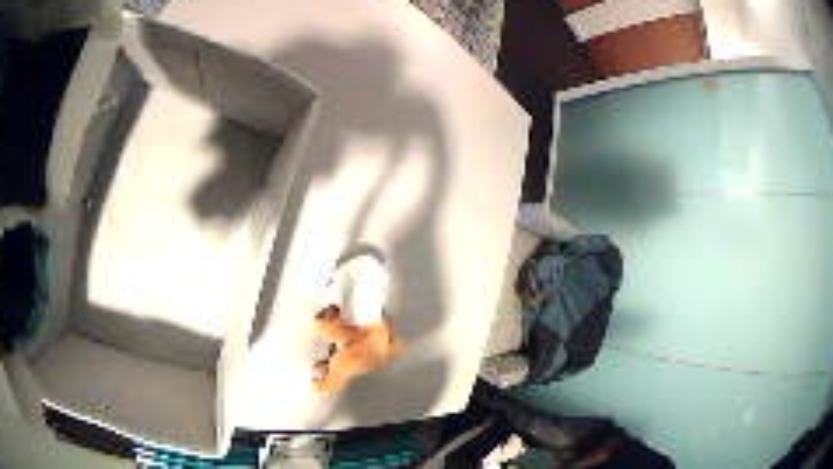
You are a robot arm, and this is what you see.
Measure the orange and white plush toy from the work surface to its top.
Approx. 86 mm
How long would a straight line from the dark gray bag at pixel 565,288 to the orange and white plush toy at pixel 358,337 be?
Approx. 1349 mm
